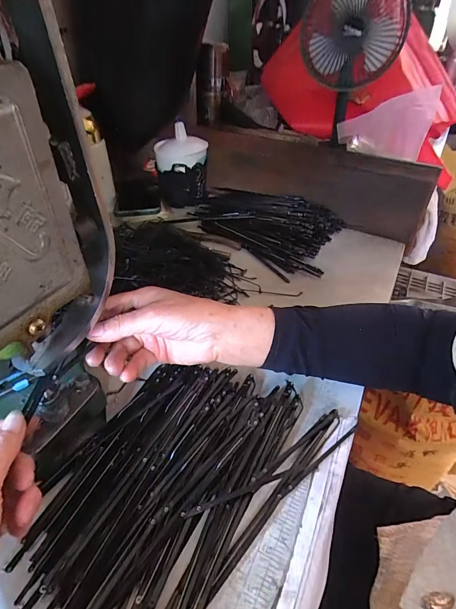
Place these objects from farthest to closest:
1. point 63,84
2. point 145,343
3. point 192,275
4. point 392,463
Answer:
point 392,463 > point 192,275 > point 145,343 > point 63,84

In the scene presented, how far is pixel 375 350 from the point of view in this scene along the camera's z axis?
315mm

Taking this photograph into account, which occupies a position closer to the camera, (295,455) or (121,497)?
(121,497)

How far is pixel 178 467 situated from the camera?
0.264 metres

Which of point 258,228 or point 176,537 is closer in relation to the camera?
point 176,537

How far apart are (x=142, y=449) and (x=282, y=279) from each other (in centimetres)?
28.7

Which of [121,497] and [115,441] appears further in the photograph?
[115,441]

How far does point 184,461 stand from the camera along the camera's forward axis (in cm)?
26.8

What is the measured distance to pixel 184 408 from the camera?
297mm

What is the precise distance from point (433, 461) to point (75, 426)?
0.677 meters

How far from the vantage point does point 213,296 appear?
447 millimetres

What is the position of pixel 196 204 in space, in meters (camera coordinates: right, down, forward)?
(-0.058, -0.182, 0.627)

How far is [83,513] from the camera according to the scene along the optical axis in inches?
9.72

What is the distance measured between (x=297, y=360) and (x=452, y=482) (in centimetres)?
94.0

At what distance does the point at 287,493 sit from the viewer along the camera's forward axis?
267mm

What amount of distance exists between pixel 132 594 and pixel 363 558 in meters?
0.257

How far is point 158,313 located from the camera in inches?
10.90

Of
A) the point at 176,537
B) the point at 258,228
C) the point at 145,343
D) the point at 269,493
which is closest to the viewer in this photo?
the point at 176,537

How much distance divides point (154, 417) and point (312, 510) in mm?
144

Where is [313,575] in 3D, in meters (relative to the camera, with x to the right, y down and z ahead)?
(0.057, 0.180, 0.228)

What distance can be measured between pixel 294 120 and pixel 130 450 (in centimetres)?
79.7

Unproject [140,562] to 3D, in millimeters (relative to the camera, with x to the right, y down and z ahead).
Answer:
(-58, 170, 226)

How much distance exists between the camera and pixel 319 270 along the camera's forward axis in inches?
19.40
